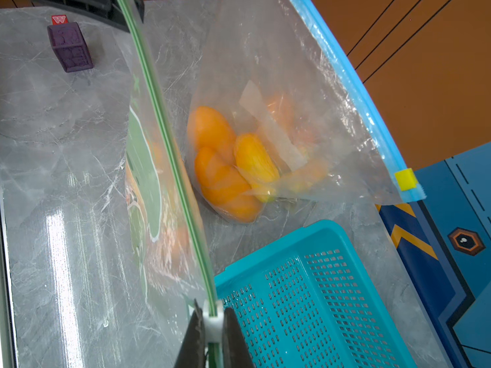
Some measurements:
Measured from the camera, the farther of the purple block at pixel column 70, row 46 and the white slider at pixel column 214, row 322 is the purple block.
